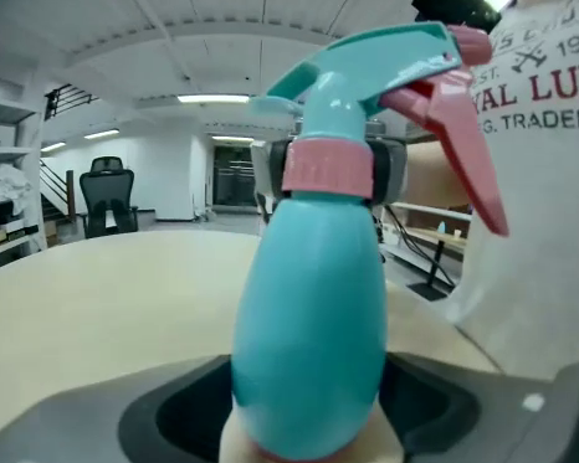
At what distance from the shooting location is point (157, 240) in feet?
1.538

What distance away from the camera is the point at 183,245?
0.442m

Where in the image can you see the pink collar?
(327, 170)

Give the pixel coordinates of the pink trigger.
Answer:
[466, 150]

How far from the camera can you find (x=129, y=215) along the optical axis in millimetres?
1605

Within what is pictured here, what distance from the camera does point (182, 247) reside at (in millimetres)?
426

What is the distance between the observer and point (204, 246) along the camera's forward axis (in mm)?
440

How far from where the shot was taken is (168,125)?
418.4cm

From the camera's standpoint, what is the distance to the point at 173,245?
44.0 cm
